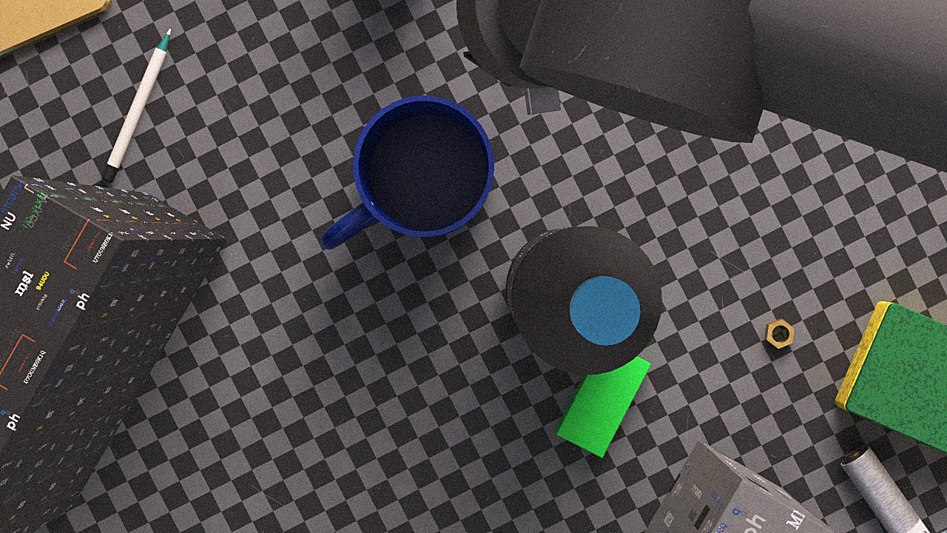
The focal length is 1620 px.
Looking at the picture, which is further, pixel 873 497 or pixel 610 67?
pixel 873 497

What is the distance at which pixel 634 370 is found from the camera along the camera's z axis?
39.21 inches

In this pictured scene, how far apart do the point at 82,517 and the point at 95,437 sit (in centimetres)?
9.5

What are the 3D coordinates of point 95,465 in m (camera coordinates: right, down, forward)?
(-0.235, 0.124, 1.009)

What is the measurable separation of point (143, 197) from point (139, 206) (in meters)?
0.073

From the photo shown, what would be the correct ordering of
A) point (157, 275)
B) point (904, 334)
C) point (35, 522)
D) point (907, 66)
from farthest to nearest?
point (904, 334) > point (35, 522) > point (157, 275) > point (907, 66)

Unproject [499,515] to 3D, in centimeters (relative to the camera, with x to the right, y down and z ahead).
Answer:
(1.6, 15.6, 101.5)

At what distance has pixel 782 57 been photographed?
589mm

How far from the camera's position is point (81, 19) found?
3.278 ft

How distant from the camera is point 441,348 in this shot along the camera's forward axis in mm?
1013

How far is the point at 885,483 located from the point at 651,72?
1.639 ft

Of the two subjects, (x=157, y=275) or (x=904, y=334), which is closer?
(x=157, y=275)

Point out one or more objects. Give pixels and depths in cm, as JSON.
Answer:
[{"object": "mug", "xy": [418, 170], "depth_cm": 100.7}, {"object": "pen", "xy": [136, 109], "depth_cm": 100.3}]

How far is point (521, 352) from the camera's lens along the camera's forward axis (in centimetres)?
101.3

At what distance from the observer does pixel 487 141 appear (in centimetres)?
90.5

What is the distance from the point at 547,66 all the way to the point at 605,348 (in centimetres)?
22.8

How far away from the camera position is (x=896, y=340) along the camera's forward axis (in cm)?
97.8

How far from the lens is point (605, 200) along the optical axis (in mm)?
1012
